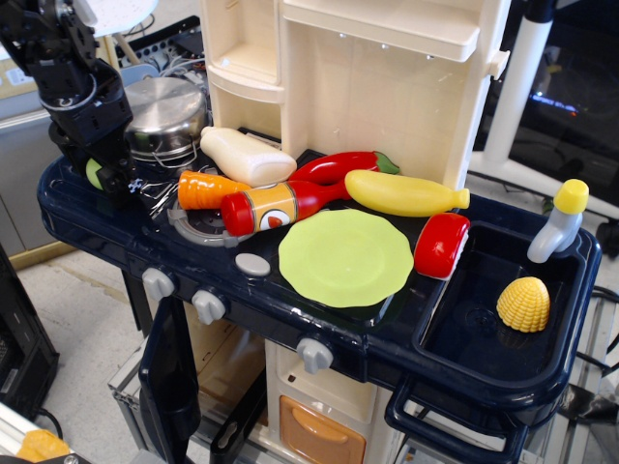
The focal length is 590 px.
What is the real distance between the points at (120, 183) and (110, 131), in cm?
4.0
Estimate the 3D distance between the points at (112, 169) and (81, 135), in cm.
3.3
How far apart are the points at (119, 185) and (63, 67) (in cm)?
10.5
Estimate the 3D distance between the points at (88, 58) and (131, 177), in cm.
9.4
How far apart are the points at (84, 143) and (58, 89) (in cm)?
5.0
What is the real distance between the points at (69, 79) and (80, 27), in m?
0.036
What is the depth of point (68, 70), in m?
0.389
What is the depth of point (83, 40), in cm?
39.3
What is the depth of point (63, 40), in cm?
39.2
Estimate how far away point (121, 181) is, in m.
0.461
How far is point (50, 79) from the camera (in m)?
0.395
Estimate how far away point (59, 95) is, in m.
0.407
